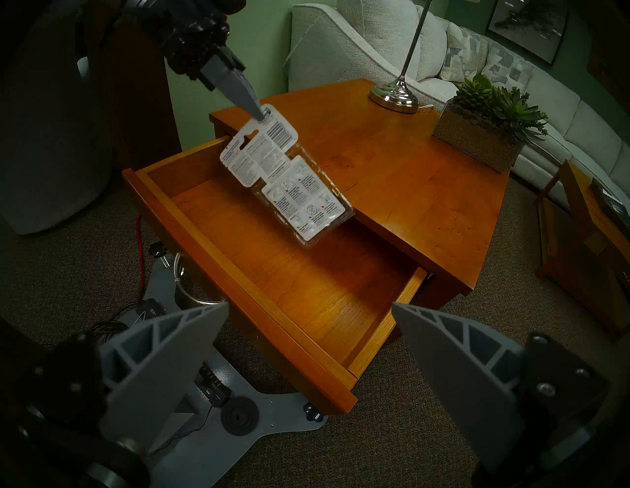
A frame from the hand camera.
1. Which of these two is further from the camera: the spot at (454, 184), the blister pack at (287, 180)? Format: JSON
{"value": "spot at (454, 184)"}
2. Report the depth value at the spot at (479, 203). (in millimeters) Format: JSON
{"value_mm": 410}
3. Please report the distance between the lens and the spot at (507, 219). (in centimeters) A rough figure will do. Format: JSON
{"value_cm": 140}
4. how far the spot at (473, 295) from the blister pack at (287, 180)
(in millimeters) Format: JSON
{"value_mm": 1076}
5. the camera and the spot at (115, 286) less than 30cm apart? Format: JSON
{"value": false}
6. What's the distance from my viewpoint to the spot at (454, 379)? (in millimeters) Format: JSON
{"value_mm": 67}
